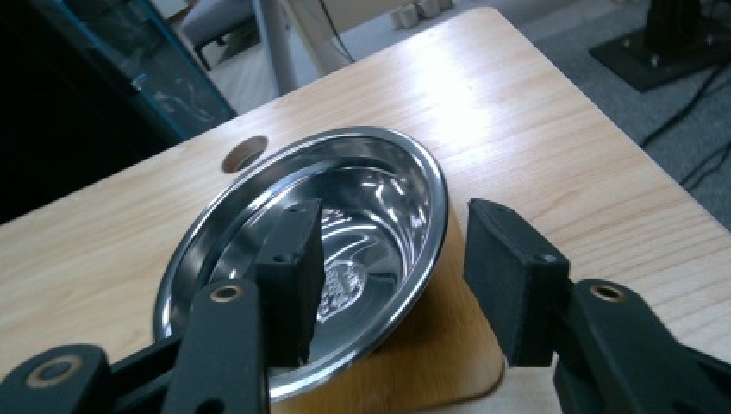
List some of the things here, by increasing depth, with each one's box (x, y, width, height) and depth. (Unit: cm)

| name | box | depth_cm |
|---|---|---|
| wooden cutting board | [272, 210, 231, 204] | 14.8 |
| black cable | [640, 62, 89, 86] | 99.4 |
| black metal stand | [590, 0, 141, 91] | 113.5 |

